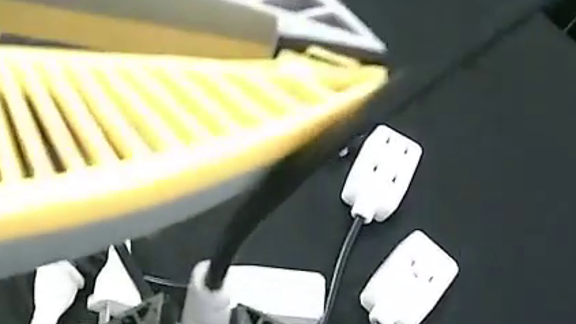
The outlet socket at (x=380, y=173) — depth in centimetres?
33.4
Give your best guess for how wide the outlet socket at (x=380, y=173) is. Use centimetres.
3.2
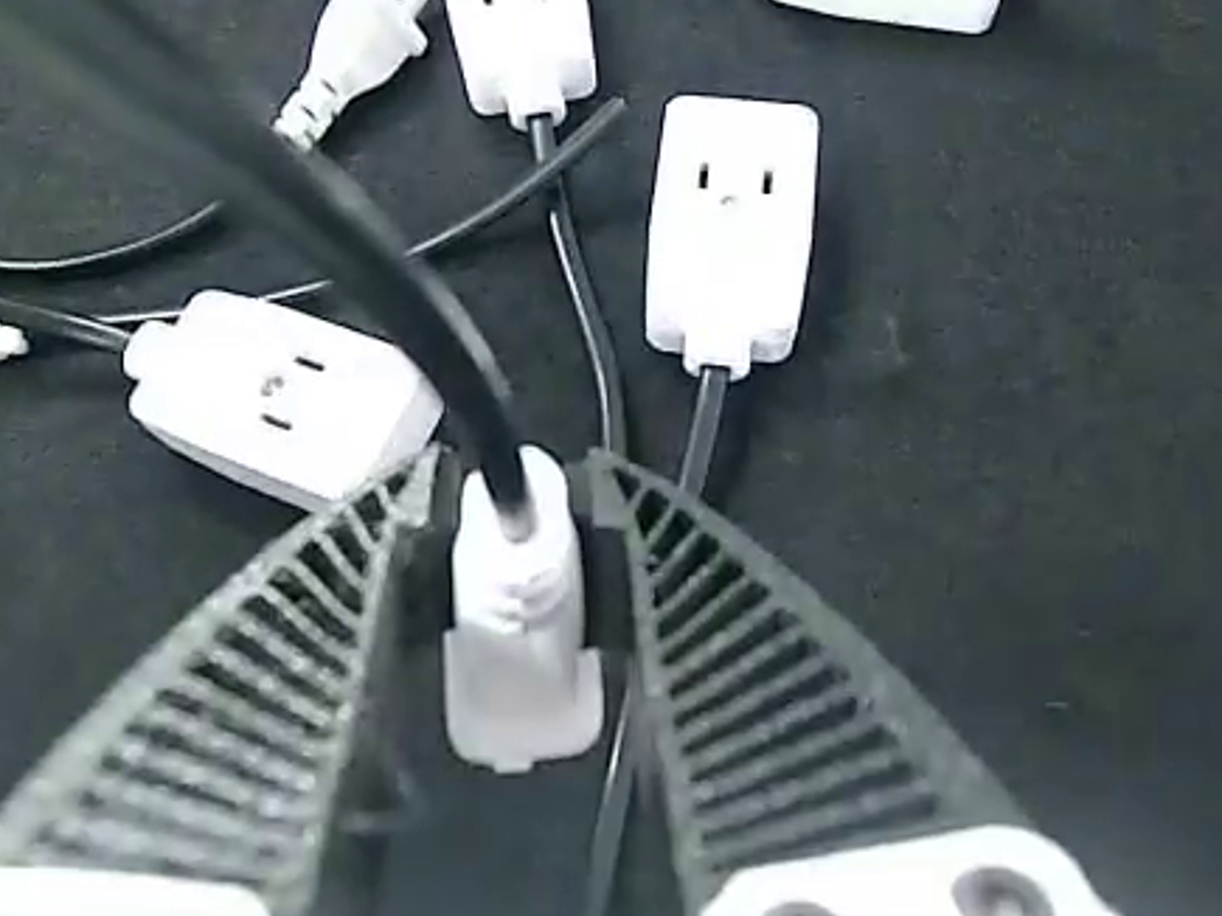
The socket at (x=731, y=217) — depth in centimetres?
23.4
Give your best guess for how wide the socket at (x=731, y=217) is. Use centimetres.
3.1
